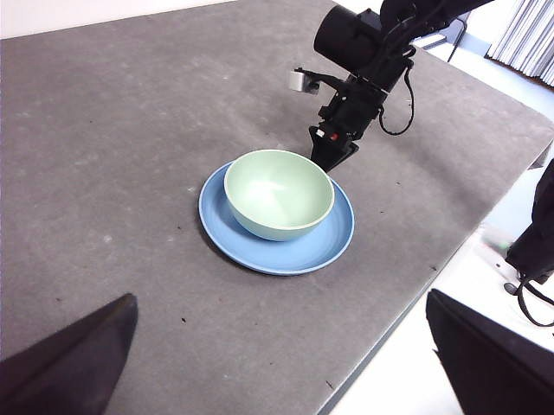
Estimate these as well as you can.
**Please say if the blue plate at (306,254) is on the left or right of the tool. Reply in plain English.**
Compared with the jaws, the blue plate at (306,254) is off to the right.

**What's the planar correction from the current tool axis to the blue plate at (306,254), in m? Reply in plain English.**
Aligning the claw with the blue plate at (306,254) in the end effector's frame takes 0.028 m to the right and 0.152 m down.

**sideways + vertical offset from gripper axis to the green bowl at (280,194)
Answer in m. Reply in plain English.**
In the tool frame, pointing the fingers straight at the green bowl at (280,194) calls for a shift of 0.006 m to the left and 0.100 m down.

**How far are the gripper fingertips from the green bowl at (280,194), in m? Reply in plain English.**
The Euclidean distance from the gripper fingertips to the green bowl at (280,194) is 0.420 m.

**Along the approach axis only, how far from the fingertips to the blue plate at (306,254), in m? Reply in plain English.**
The blue plate at (306,254) lies ahead of the gripper tips, along the gripper axis, by 0.327 m.

